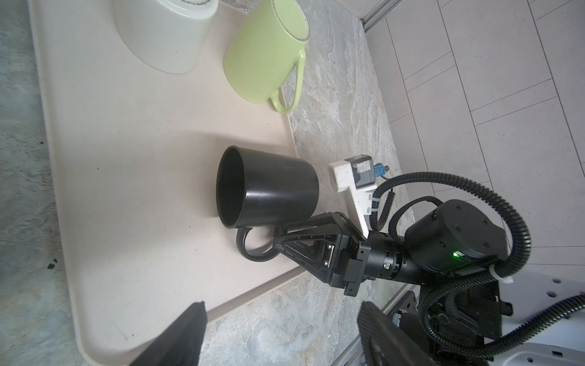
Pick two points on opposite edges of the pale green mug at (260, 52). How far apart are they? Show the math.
Real size ~ 10.4 cm
Edge pixels: (228, 47), (305, 59)
Size in pixels = sqrt((305 - 228)**2 + (59 - 47)**2) = 78 px
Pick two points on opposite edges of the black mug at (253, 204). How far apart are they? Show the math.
Real size ~ 11.2 cm
Edge pixels: (216, 197), (310, 216)
Size in pixels = sqrt((310 - 216)**2 + (216 - 197)**2) = 96 px
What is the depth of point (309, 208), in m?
0.24
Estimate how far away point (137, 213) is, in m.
0.20
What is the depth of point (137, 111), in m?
0.21
